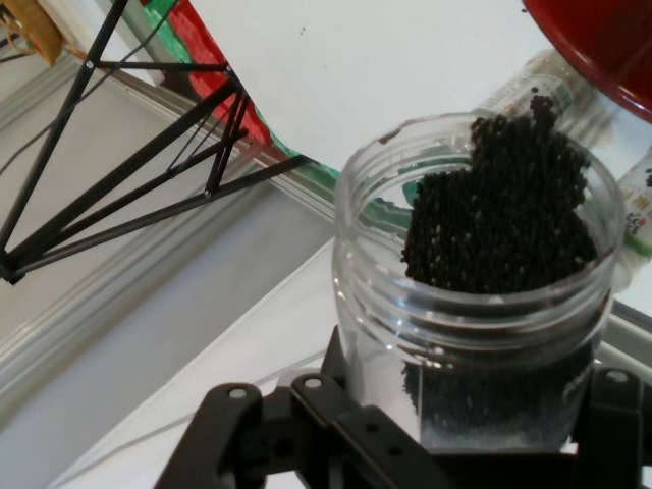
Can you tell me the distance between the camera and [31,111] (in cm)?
224.3

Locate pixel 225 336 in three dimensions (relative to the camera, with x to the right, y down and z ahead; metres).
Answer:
(-0.155, 0.143, 0.961)

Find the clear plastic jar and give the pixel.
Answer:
(479, 296)

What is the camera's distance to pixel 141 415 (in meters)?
0.92

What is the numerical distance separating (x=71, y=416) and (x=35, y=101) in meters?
1.66

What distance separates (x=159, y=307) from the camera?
3.592 ft

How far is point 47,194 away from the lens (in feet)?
5.32

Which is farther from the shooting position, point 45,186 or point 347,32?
point 45,186

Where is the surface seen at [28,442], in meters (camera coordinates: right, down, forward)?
(-0.472, 0.314, 0.987)

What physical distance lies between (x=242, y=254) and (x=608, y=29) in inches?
35.95

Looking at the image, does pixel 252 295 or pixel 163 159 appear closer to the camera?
pixel 252 295

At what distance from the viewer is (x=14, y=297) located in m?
1.25

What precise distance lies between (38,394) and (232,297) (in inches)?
14.97

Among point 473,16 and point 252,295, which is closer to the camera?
point 473,16

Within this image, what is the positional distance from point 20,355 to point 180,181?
1.525ft

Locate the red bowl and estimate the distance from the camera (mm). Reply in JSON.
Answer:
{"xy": [601, 42], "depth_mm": 223}

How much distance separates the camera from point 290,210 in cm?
112.5

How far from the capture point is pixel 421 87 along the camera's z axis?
0.45 meters

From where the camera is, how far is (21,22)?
184.2 centimetres
